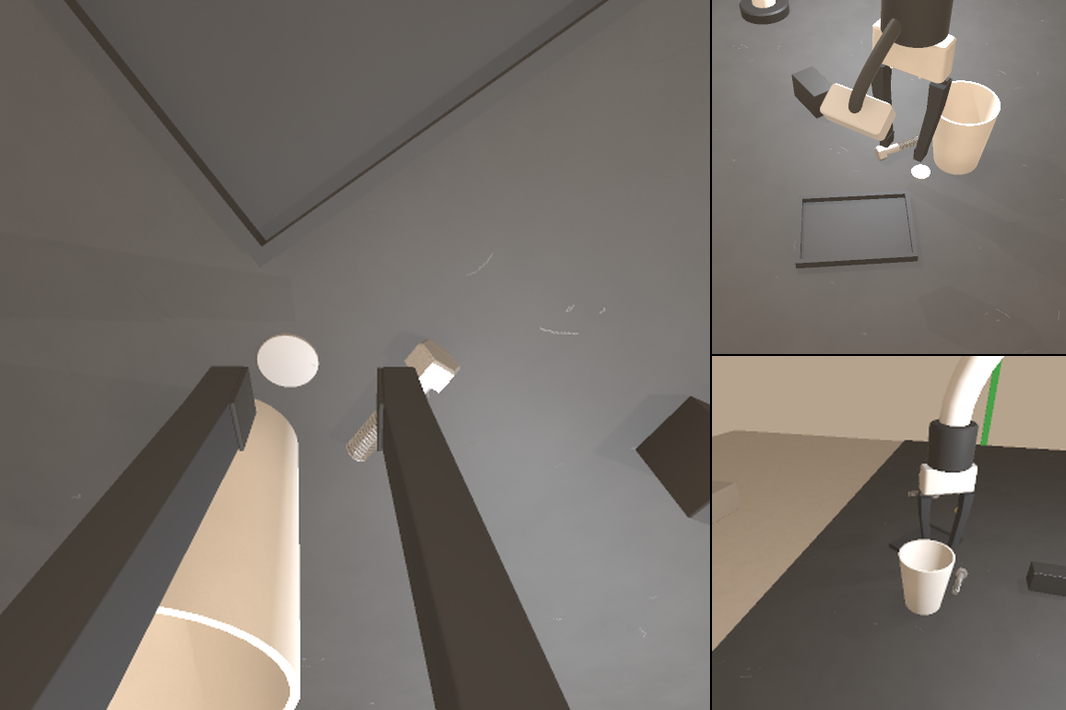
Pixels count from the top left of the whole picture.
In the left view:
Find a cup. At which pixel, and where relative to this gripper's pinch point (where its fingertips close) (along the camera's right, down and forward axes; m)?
(232,594), offset (-0.020, 0.052, -0.013)

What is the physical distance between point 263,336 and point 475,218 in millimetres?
95

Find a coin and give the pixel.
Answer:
[287,359]

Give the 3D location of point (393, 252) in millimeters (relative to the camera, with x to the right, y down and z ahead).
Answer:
(15, -39, 160)

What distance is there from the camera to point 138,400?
7.75 inches

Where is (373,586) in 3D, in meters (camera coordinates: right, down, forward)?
(0.012, 0.147, 0.271)

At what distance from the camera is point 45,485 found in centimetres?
22.6

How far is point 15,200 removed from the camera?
0.501 feet

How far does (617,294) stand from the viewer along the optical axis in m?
0.167

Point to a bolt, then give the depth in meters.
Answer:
(431, 374), 0.165 meters

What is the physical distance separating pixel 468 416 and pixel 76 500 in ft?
0.682

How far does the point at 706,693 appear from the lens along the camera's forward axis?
35.0 cm

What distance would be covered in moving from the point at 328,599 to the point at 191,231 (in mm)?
241

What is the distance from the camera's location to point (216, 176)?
14.5 centimetres

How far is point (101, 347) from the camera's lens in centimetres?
18.3

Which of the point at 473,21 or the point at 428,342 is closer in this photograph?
the point at 473,21

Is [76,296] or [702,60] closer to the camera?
[702,60]

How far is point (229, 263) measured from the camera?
16.3 cm

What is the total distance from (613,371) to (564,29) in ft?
0.434

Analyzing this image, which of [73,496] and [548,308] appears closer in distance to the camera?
[548,308]
